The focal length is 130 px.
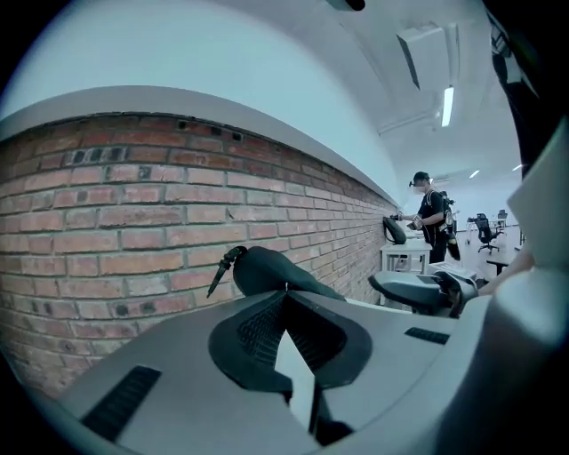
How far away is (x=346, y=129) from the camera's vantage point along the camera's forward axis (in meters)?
0.70

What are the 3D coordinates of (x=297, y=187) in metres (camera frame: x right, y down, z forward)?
(0.058, -0.170, 0.573)

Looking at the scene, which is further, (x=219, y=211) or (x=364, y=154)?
(x=364, y=154)

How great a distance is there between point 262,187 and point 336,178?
0.57m

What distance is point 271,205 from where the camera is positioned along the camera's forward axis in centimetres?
48.0

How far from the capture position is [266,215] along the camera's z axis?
46.3 cm

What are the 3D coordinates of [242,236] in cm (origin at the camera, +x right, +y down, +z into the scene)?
(-12.8, 3.1, 40.1)

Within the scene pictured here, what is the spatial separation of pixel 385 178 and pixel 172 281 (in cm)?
204.0

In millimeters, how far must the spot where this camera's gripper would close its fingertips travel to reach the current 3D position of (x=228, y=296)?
333

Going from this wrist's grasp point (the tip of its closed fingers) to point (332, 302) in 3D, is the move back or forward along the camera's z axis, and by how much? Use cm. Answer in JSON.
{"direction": "back", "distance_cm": 2.7}

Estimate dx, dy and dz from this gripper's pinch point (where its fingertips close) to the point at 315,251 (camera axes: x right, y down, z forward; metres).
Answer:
(0.136, 0.060, 0.501)

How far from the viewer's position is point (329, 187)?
0.74 metres

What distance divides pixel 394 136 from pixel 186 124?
3.37 m

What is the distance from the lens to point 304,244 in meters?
0.57

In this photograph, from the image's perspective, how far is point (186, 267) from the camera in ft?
0.96

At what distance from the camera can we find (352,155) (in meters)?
0.69

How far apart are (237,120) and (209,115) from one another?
8.5 centimetres

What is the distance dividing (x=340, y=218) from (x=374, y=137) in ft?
5.29

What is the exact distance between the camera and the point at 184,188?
0.30 meters

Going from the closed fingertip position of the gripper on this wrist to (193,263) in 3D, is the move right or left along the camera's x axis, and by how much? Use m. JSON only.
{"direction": "left", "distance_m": 0.245}

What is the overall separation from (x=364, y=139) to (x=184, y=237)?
145.9 centimetres

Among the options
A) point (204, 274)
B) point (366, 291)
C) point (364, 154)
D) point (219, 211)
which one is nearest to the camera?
point (204, 274)

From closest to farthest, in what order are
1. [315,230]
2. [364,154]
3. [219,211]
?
[219,211] < [315,230] < [364,154]

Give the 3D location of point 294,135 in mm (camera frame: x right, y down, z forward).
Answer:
(38, -331, 432)

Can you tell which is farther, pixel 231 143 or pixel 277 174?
pixel 277 174

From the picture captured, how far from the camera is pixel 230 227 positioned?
381 millimetres

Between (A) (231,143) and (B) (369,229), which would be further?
(B) (369,229)
